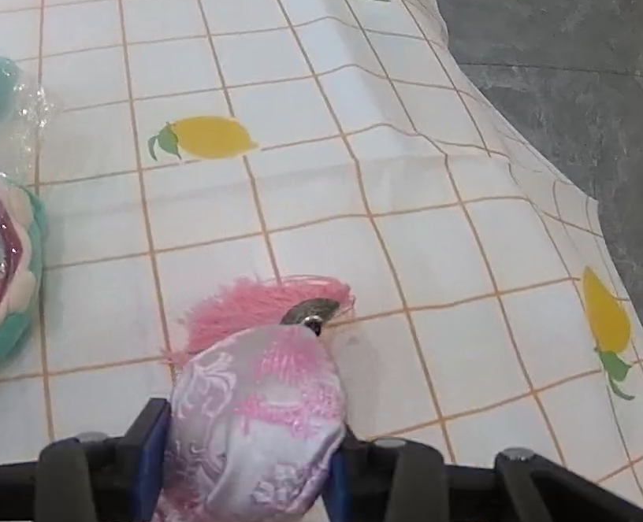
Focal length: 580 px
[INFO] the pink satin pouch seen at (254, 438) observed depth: 10.5 cm
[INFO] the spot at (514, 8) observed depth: 120.0 cm
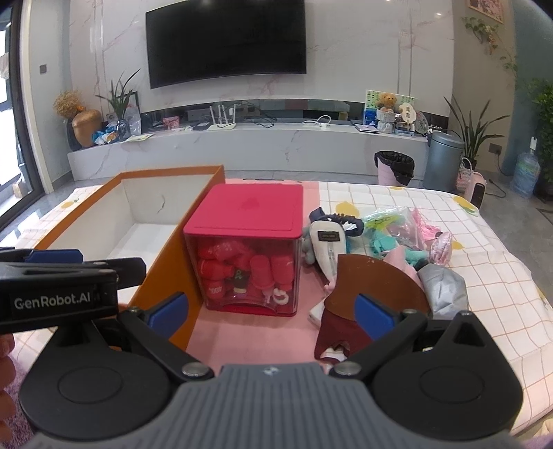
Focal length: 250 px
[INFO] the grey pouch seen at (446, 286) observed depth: 22.9 cm
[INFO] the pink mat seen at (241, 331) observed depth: 27.5 cm
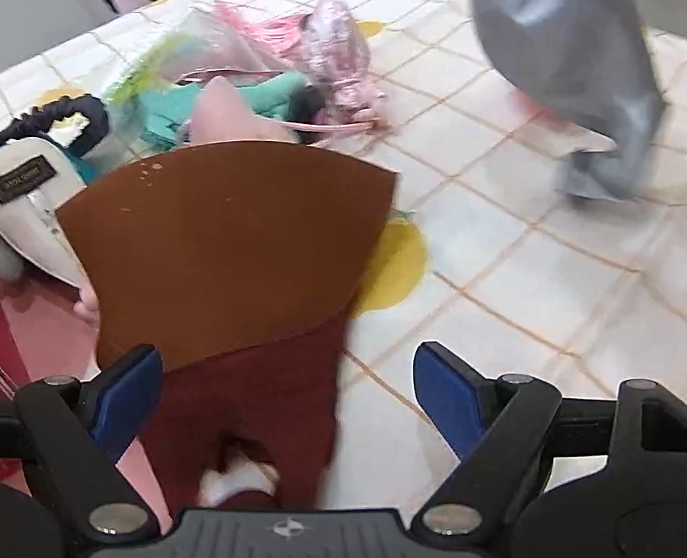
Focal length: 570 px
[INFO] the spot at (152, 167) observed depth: 19.8 cm
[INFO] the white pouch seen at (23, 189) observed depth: 23.1 cm
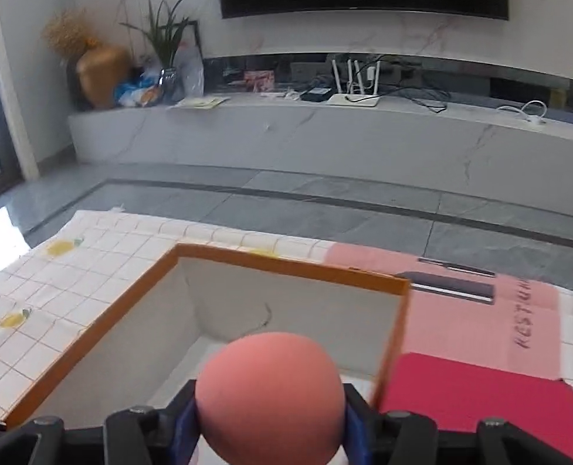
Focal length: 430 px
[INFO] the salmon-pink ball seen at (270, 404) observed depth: 10.3 cm
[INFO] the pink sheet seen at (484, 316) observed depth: 42.3 cm
